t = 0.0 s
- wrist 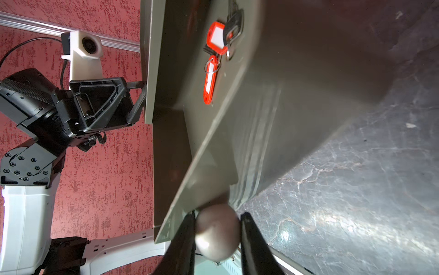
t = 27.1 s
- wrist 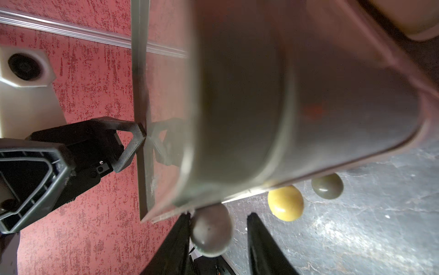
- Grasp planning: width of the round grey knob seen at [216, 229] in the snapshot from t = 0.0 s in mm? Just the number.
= 24
